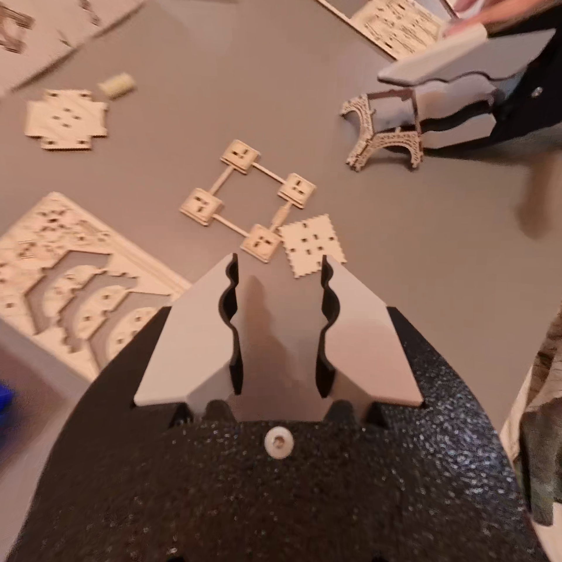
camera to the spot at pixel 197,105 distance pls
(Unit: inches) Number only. 8.6
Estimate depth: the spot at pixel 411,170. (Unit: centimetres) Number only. 23.1
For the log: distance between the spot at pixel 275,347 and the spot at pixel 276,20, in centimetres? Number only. 33.4
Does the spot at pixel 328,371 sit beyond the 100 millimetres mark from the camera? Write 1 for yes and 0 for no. 0
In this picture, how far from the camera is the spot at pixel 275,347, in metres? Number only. 0.182
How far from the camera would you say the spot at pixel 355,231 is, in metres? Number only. 0.211
